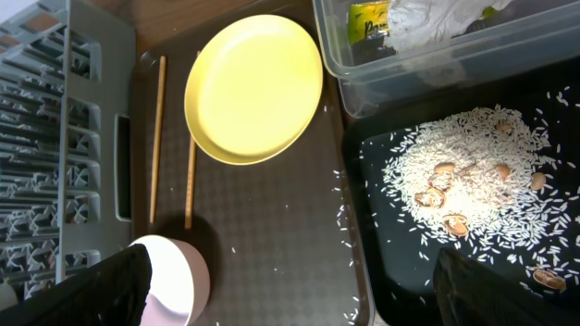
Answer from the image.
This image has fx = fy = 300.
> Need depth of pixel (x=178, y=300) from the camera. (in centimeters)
37.1
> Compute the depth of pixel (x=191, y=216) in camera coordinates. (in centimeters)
38.1
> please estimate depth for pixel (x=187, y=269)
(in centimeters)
31.7
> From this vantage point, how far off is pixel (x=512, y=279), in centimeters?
25.2
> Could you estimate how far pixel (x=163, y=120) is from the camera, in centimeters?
42.2
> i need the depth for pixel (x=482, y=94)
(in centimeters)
26.8
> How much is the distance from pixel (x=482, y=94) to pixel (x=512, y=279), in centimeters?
16.1
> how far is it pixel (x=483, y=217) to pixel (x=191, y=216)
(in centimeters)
31.9
